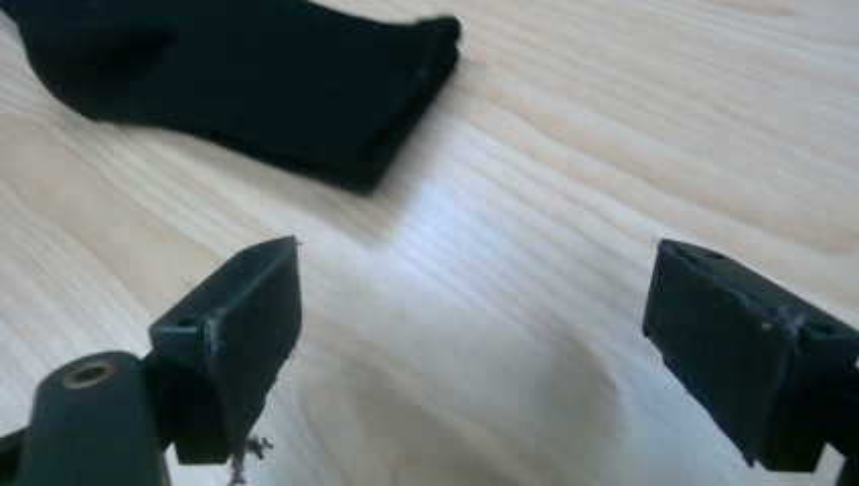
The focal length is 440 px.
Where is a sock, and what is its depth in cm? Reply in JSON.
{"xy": [302, 84], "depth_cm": 16.2}
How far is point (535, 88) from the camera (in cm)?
16.5
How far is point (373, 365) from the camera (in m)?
0.117
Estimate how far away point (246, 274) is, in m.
0.076
